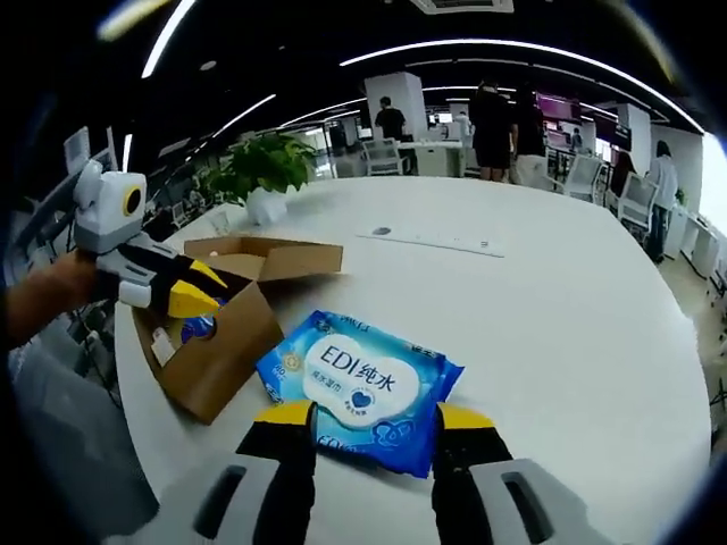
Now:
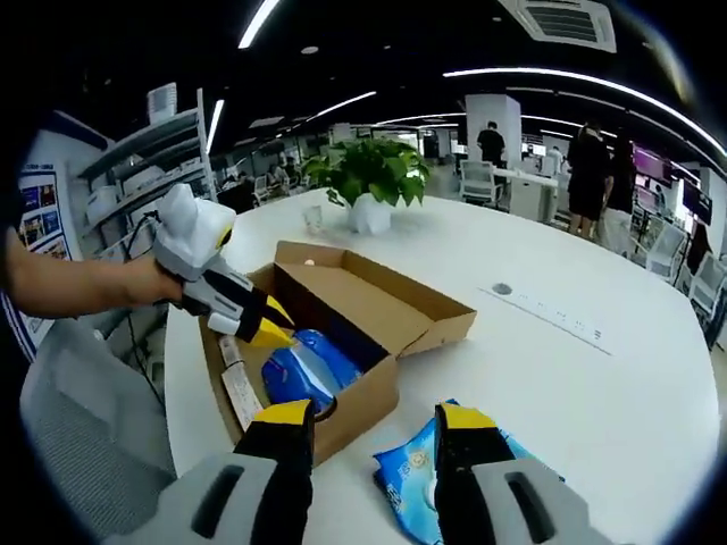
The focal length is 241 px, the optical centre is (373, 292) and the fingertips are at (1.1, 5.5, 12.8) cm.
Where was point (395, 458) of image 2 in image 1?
[268, 360]
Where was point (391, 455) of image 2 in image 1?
[264, 358]
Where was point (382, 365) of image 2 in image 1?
[247, 289]
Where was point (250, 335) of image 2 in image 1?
[166, 301]
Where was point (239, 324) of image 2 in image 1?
[150, 289]
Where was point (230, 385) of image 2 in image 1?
[156, 348]
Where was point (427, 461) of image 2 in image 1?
[302, 364]
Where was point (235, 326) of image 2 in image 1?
[147, 293]
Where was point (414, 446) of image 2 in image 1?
[283, 349]
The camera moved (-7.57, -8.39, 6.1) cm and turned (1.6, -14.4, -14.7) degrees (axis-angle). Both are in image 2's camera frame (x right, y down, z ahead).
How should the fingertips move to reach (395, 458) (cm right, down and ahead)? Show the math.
Match in image 1: (268, 360)
Lens distortion: too large to triangulate
Estimated depth ~ 16.0 cm
Right of the camera ~ 1.8 cm
Down from the camera ~ 13.3 cm
From the fingertips = (right, down, depth) - fingertips = (1.8, 13.3, 16.0) - (1.1, 5.5, 12.8) = (0.7, 7.8, 3.2) cm
Would closing now pinch that exact spot? no
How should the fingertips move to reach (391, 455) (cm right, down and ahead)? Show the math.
Match in image 1: (264, 358)
Lens distortion: too large to triangulate
Estimated depth ~ 16.0 cm
Right of the camera ~ 1.4 cm
Down from the camera ~ 13.1 cm
From the fingertips = (right, down, depth) - fingertips = (1.4, 13.1, 16.0) - (1.1, 5.5, 12.8) = (0.3, 7.6, 3.2) cm
Would closing now pinch that exact spot? no
